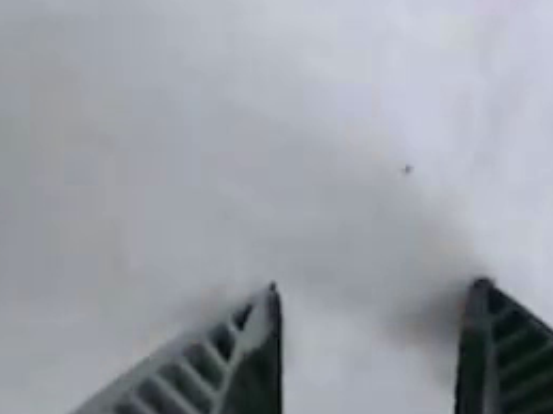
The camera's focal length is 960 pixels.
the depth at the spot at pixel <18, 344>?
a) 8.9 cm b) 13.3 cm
b
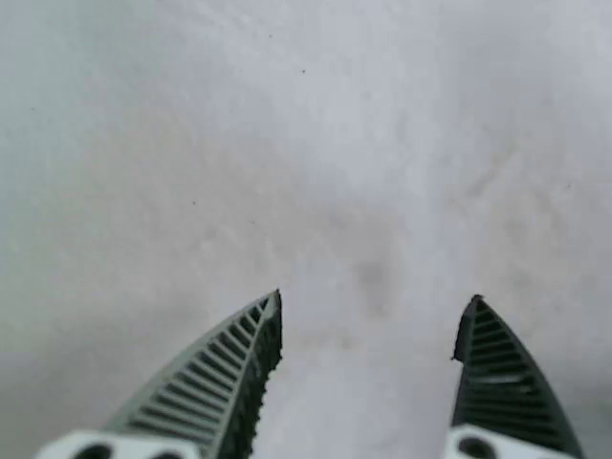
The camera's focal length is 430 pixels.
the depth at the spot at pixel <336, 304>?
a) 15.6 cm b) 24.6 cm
a
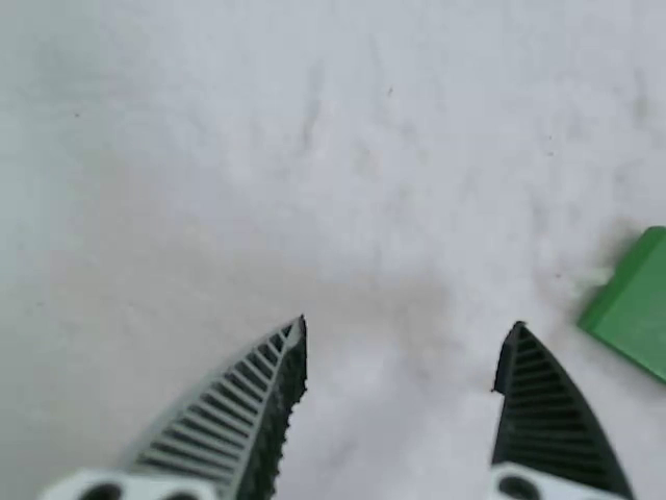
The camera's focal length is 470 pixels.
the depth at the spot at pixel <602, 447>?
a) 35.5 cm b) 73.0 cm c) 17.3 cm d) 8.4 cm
d
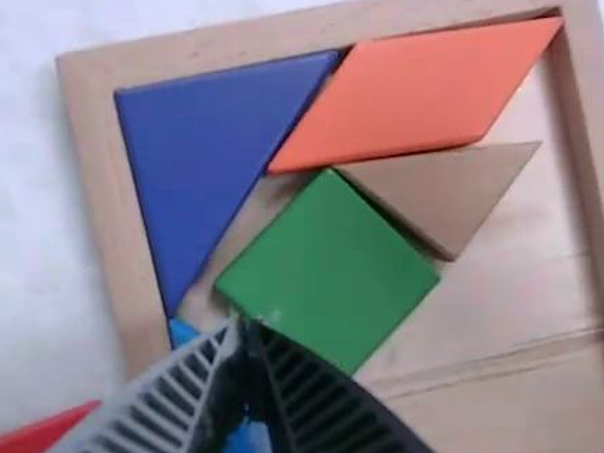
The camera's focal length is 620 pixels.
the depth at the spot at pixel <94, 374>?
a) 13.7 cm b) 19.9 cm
a
